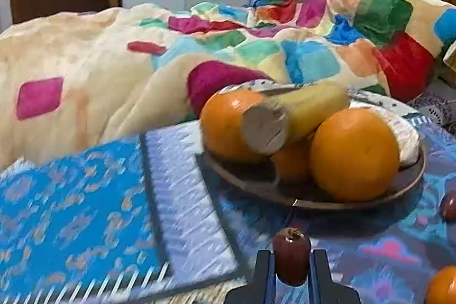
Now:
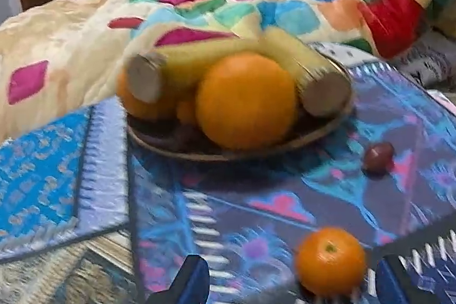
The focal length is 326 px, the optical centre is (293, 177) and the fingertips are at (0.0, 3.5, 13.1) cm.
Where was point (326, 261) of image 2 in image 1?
out of view
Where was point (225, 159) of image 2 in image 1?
[343, 208]
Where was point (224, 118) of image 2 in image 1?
[347, 170]
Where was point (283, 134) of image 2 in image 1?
[390, 185]
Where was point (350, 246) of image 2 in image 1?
out of view
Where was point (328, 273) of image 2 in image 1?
out of view
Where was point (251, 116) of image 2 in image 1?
[373, 169]
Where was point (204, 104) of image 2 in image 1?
[326, 156]
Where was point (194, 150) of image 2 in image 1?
[301, 197]
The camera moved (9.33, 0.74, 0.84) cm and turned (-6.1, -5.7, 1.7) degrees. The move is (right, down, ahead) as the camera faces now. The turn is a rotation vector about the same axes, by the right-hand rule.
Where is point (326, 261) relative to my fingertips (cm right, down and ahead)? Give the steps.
Same point in image 1: out of view, so can't triangulate
Depth: about 14.1 cm
Right of the camera = (x - centre x) * depth / focal length = (326 - 293) * 14.1 / 326 = 1.4 cm
Down from the camera = (y - centre y) * depth / focal length = (261 - 177) * 14.1 / 326 = 3.6 cm
From the fingertips = (right, down, depth) - fingertips = (1.4, 3.6, 14.1) - (0.0, 3.5, 13.1) = (1.4, 0.1, 1.0) cm
If I closed now, would that point be between the fingertips? maybe
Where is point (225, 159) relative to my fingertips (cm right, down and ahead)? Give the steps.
Same point in image 1: (343, 208)
Lens distortion: small
With the camera's turn undone = (343, 208) rotated by (6.1, 5.7, -1.7) degrees = (377, 171)
Parallax in x = 377 - 225 = 152 px
Pixels from centre = 377 - 293 = 84 px
Depth = (focal length * move right - pixels from centre * move ahead) / parallax = (326 * 9.33 - 84 * 0.84) / 152 = (3041.58 - 70.56) / 152 = 2971.02 / 152 = 19.5 cm
Right of the camera = (x - centre x) * depth / focal length = (225 - 293) * 19.5 / 326 = -4.1 cm
Down from the camera = (y - centre y) * depth / focal length = (159 - 177) * 19.5 / 326 = -1.1 cm
From the fingertips = (right, down, depth) - fingertips = (-4.1, -1.1, 19.5) - (0.0, 3.5, 13.1) = (-4.1, -4.6, 6.4) cm
If I closed now, would that point be between the fingertips? no
